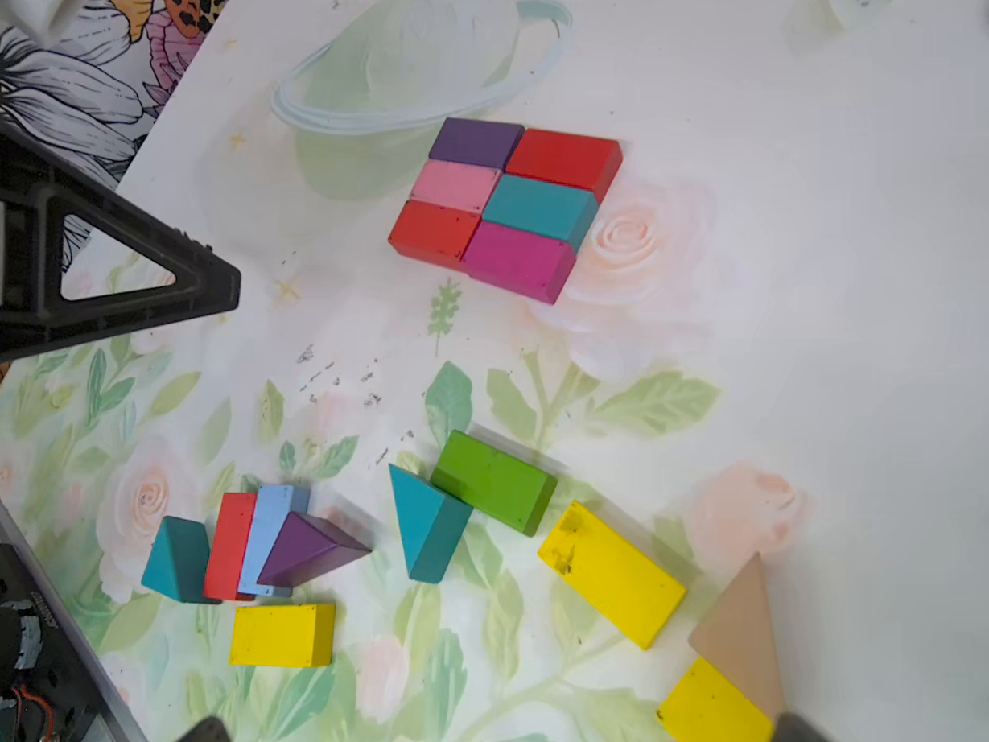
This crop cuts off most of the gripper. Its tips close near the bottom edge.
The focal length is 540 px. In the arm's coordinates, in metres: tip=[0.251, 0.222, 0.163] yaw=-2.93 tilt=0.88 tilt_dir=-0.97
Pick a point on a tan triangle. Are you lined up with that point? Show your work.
Tan triangle: pixel (743, 645)
Where the gripper would land if lowered straight down: (653, 675)
Offset right in the image ≈ 0.036 m
Offset up in the image ≈ 0.013 m
Image right, in the arm's axes = (cos(yaw), sin(yaw)) = (cos(-2.93), sin(-2.93)) = (-0.978, -0.210)
Image up, in the arm's axes = (-sin(yaw), cos(yaw)) = (0.210, -0.978)
Move = offset right × image right + offset up × image up = 0.036 × (-0.978, -0.210) + 0.013 × (0.210, -0.978) = (-0.032, -0.020) m
Target = tip + move = (0.251, 0.222) + (-0.032, -0.020) = (0.219, 0.202) m
Distance to move = √((-0.032)² + (-0.020)²) = 0.038 m
Lined up (within 0.02 m)? 0.038 ≥ 0.02, so no
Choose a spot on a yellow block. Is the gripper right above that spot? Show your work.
Yellow block: pixel (713, 732)
Where the gripper would land if lowered straight down: (653, 675)
Offset right in the image ≈ 0.022 m
Offset up in the image ≈ -0.016 m
Image right, in the arm's axes = (cos(yaw), sin(yaw)) = (cos(-2.93), sin(-2.93)) = (-0.978, -0.210)
Image up, in the arm's axes = (-sin(yaw), cos(yaw)) = (0.210, -0.978)
Move = offset right × image right + offset up × image up = 0.022 × (-0.978, -0.210) + (-0.016) × (0.210, -0.978) = (-0.025, 0.011) m
Target = tip + move = (0.251, 0.222) + (-0.025, 0.011) = (0.226, 0.233) m
Distance to move = √((-0.025)² + 0.011²) = 0.027 m
Lined up (within 0.02 m)? 0.027 ≥ 0.02, so no
